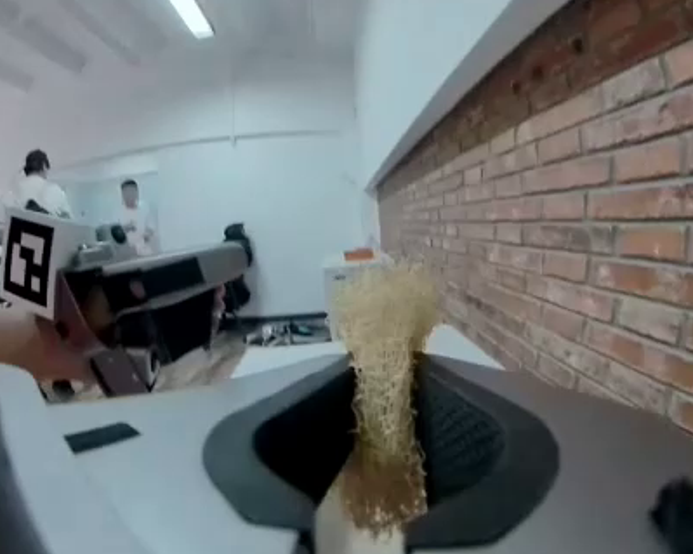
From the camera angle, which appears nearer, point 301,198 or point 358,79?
point 358,79

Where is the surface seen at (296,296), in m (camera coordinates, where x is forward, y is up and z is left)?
(3.090, -0.227, 0.585)

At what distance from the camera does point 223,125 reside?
2.623m

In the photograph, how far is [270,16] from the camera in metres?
1.826

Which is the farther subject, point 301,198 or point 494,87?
point 301,198

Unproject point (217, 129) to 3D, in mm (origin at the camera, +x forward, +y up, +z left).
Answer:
(2630, 1645, 1558)

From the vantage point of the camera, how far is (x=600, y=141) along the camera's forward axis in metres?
0.269

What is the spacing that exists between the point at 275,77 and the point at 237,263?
131.36 inches

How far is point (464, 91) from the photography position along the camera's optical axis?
56.6 centimetres

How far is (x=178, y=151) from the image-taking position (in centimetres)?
267.9

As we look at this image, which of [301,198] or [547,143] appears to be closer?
[547,143]

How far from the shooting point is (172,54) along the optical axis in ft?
7.630

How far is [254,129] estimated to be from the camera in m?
2.650

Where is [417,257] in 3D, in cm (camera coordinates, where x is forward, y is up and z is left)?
(148.2, 10.5, -41.2)

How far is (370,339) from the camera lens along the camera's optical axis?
0.097 metres

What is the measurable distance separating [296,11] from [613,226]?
3088 mm

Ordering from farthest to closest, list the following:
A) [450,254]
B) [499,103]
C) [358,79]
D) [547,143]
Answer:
1. [358,79]
2. [450,254]
3. [499,103]
4. [547,143]

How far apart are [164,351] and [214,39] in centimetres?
355.4

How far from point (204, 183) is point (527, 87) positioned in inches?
127.08

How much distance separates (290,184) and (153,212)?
177.8 cm

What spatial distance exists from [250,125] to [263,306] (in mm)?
2101

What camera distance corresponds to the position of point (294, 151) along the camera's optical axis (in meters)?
2.732

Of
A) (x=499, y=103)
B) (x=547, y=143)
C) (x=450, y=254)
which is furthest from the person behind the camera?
(x=450, y=254)
